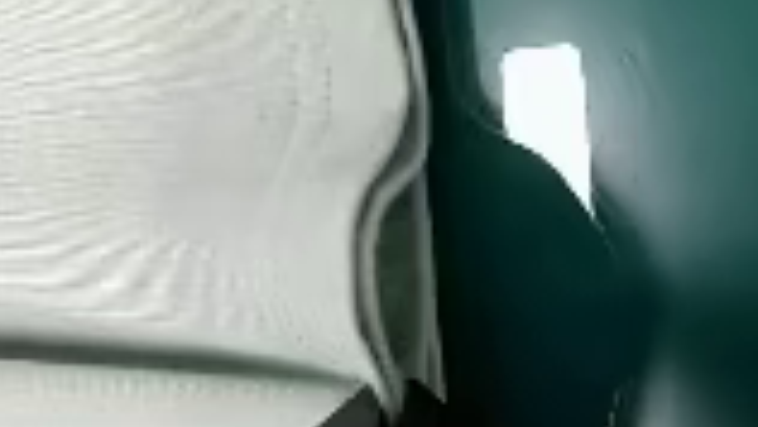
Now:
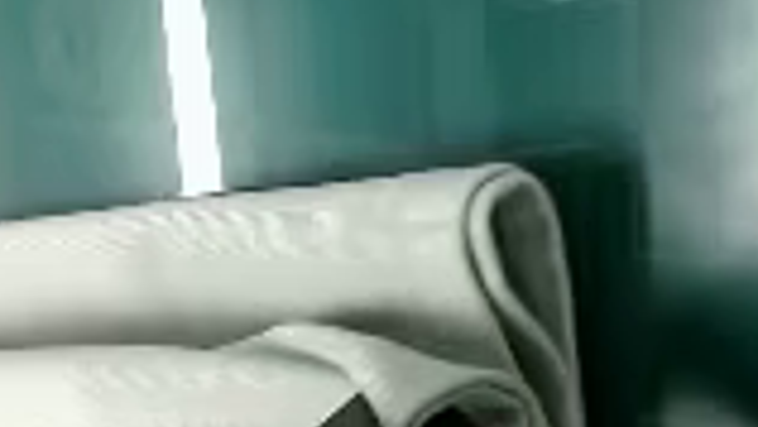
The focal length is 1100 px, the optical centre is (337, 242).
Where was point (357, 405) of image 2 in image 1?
on the gripper
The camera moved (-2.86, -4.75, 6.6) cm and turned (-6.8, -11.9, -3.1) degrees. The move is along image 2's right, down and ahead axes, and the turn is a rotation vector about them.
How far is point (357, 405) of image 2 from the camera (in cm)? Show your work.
In image 1: it moves with the camera, so can't triangulate
Depth by eye: about 15.3 cm
